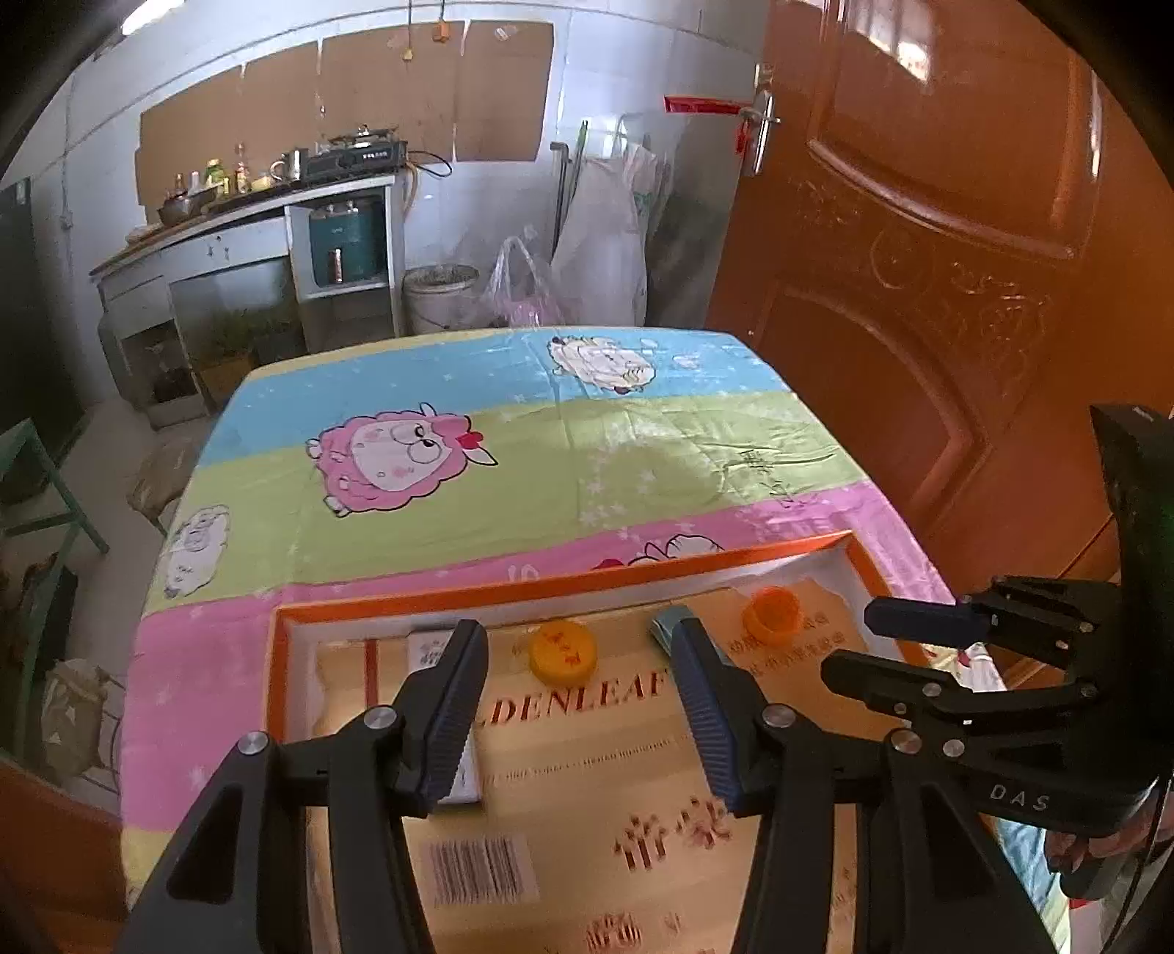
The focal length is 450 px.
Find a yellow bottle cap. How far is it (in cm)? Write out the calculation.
Pixel: (564, 654)
Edge pixels: (529, 653), (596, 653)
Span in the image = 596 - 529 = 67 px
Physical span ≈ 2.9 cm
Depth = focal length * physical span / span in the image = 450 * 2.9 / 67 = 19.5 cm
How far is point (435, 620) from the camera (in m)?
0.186
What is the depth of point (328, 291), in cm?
117.2
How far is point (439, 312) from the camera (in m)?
1.387
